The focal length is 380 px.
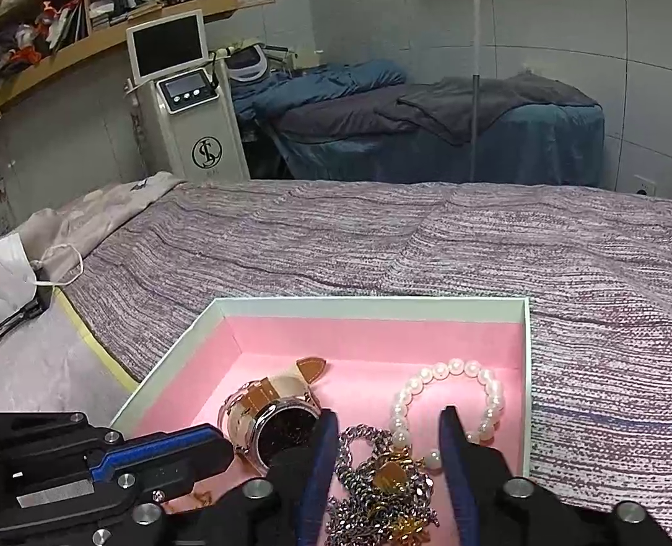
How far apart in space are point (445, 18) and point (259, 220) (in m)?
1.609

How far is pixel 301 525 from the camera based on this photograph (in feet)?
0.219

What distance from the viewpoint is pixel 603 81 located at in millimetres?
942

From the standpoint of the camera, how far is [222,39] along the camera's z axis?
2203 millimetres

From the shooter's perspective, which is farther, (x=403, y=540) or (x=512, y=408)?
(x=512, y=408)

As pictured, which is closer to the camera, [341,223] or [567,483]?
[567,483]

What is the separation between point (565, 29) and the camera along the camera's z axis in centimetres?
97.4

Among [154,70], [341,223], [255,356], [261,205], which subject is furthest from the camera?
[154,70]

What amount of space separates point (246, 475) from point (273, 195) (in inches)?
17.30

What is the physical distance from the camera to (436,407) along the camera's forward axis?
0.603ft

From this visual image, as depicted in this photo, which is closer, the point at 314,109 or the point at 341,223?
the point at 341,223

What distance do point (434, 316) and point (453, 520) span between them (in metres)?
0.103

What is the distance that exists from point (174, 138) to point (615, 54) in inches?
64.35

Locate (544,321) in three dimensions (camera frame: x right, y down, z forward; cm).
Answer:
(13.1, 2.8, 21.2)

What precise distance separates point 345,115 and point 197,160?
2.140 feet

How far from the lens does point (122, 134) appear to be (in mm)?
1660

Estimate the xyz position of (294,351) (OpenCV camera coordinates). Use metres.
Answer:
(-0.028, 0.051, 0.246)

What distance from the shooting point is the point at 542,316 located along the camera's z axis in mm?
217

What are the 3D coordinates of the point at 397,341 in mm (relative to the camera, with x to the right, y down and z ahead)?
(34, 38, 209)

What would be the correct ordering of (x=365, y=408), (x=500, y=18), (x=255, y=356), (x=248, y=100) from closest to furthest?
(x=365, y=408) < (x=255, y=356) < (x=500, y=18) < (x=248, y=100)

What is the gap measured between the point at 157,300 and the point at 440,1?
5.930 feet

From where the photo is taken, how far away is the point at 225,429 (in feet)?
0.680

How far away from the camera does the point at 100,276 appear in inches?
17.63
